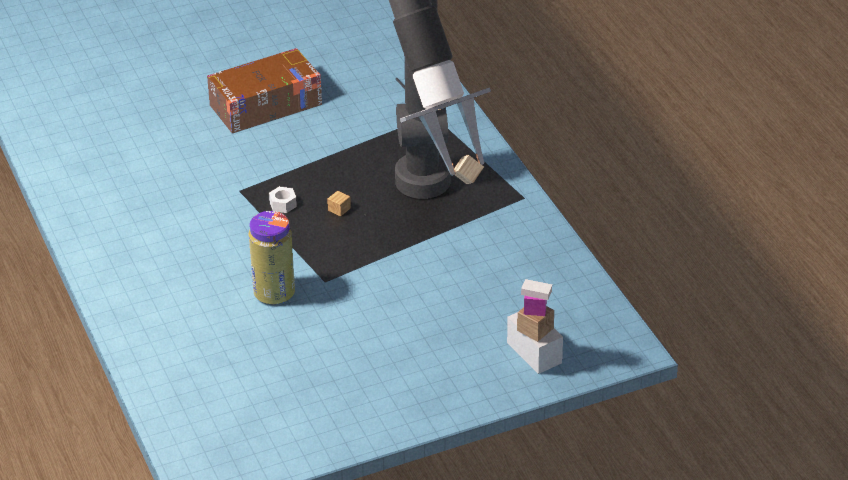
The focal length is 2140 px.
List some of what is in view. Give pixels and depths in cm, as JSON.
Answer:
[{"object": "block", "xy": [535, 350], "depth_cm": 309.2}]

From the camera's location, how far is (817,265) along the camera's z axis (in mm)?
4752

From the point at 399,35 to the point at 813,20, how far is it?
2.86 metres

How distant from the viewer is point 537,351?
3.09 metres

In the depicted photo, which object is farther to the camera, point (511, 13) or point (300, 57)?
point (511, 13)

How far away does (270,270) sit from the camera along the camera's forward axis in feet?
10.46

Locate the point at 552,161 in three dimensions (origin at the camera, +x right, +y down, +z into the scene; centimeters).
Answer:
(30.3, -18.5, 505.5)

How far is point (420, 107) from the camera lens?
3333 millimetres

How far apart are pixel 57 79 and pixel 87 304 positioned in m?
0.60

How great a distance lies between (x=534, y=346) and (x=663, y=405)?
1.38 m

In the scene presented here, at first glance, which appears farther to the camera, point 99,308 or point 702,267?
point 702,267

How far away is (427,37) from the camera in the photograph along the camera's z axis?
283.4cm

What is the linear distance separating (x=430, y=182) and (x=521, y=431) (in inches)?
42.66

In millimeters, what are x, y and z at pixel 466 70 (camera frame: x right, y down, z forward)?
(106, -422, 5345)

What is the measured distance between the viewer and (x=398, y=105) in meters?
3.37

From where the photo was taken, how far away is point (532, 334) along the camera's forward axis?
3086 mm

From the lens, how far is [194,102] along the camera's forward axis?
3.64m

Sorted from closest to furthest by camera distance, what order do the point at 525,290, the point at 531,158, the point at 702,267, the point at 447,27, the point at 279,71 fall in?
the point at 525,290 < the point at 279,71 < the point at 702,267 < the point at 531,158 < the point at 447,27
